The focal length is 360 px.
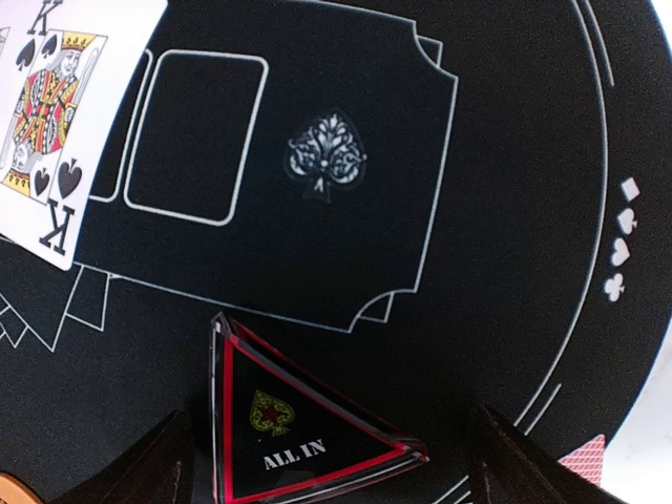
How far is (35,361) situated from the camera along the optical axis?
9.4 centimetres

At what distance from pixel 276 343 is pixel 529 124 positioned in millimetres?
92

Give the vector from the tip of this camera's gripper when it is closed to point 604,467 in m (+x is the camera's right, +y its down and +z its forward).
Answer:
(0.110, 0.035, 0.003)

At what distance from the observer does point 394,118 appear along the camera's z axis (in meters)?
0.09

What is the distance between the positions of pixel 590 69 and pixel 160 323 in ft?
0.50

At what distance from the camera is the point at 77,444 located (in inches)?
3.77

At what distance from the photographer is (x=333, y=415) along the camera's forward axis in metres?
0.09

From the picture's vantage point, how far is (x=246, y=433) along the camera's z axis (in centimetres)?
9.0

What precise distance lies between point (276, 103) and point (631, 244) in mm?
118

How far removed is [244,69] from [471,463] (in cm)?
12.7

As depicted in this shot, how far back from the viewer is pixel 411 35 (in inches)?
3.36

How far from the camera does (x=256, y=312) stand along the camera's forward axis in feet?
0.30

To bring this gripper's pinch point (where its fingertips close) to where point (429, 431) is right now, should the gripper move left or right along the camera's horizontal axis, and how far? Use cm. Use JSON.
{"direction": "right", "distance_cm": 2.9}

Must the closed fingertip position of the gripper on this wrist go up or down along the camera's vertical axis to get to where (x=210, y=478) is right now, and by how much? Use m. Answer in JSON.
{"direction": "down", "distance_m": 0.021}

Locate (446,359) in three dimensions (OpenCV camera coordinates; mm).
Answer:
(33, 30, 92)

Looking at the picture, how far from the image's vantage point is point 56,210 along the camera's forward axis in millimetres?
89

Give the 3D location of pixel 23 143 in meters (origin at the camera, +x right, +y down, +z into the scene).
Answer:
(-0.101, -0.035, 0.087)

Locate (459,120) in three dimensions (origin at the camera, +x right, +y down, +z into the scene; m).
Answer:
(0.035, -0.034, 0.087)

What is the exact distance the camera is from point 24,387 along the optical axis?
94 millimetres

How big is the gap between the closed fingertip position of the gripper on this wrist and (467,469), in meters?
0.05

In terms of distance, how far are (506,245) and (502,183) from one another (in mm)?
17

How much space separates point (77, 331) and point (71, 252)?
2.5cm
